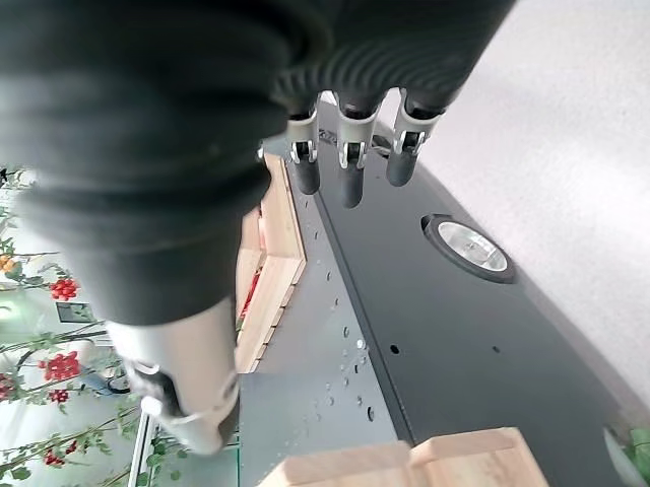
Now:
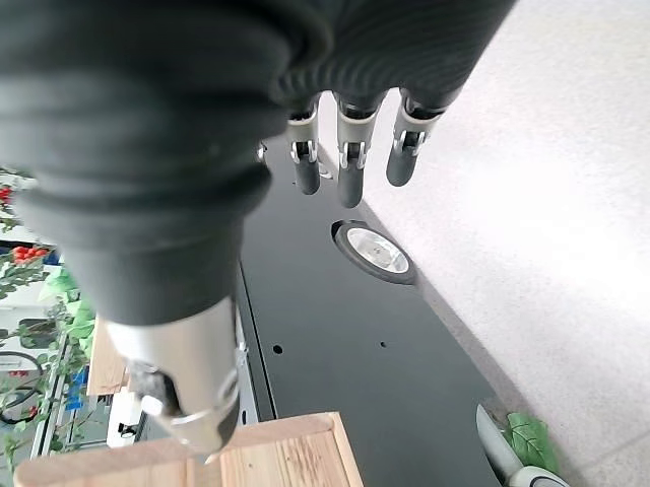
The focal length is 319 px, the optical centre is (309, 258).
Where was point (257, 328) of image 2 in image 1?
[372, 326]
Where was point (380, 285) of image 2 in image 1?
[480, 284]
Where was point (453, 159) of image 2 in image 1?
[564, 145]
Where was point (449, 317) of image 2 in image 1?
[557, 320]
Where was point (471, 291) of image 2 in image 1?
[587, 293]
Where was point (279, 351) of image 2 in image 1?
[396, 351]
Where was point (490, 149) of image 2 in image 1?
[612, 134]
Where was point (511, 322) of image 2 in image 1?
[638, 329]
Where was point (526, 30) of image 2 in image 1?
out of view
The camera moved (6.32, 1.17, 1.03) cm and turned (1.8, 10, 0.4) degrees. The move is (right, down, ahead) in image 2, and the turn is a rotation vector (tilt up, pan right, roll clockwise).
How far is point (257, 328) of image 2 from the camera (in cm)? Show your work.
In image 1: (372, 326)
Lens distortion: small
With the camera's turn undone = (372, 326) rotated by (-1.8, -10, -0.4) degrees = (316, 335)
Shift in x = 316 - 257 = 59 px
Pixels from centre = 316 - 309 = 7 px
Depth = (focal length * move right - pixels from centre * move ahead) / shift = (319 * 6.32 - 7 * 1.03) / 59 = (2016.08 - 7.21) / 59 = 2008.87 / 59 = 34.0 cm
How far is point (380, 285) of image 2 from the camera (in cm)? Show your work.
In image 1: (480, 284)
Lens distortion: small
With the camera's turn undone = (480, 284) rotated by (-1.8, -10, -0.4) degrees = (414, 291)
Shift in x = 414 - 380 = 34 px
Pixels from centre = 414 - 309 = 105 px
Depth = (focal length * move right - pixels from centre * move ahead) / shift = (319 * 6.32 - 105 * 1.03) / 34 = (2016.08 - 108.15) / 34 = 1907.93 / 34 = 56.1 cm
